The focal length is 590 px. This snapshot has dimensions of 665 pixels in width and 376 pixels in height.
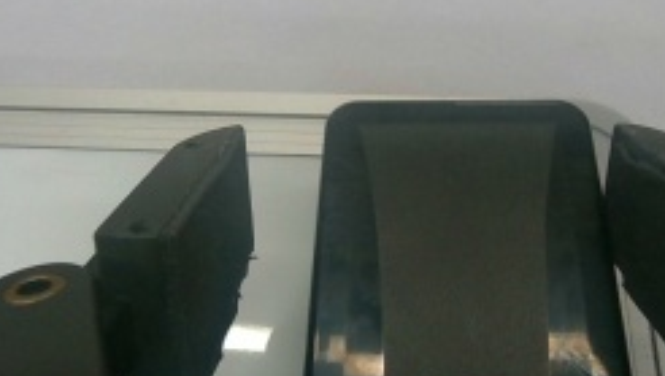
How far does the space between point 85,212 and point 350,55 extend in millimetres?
80

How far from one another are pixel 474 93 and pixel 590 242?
8.3 cm

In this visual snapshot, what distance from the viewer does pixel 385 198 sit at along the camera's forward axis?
0.340 feet

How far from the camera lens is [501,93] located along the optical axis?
0.16 m

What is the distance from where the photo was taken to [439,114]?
0.11m

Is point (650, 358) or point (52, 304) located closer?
point (52, 304)

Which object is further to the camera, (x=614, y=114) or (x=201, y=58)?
(x=201, y=58)

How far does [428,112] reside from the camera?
10.5cm

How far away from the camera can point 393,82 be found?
162 mm

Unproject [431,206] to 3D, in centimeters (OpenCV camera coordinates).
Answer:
(1.7, 0.3, 10.2)

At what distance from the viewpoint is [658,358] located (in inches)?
4.31

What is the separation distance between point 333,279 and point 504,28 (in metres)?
0.11

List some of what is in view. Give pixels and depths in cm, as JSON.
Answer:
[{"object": "eraser", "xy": [463, 296], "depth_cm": 9.4}]

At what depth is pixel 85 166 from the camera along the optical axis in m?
0.15

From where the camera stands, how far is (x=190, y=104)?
150 millimetres

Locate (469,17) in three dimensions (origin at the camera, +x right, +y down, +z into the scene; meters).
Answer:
(0.041, -0.051, 0.171)

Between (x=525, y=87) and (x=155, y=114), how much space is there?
98mm

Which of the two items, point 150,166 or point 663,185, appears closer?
point 663,185
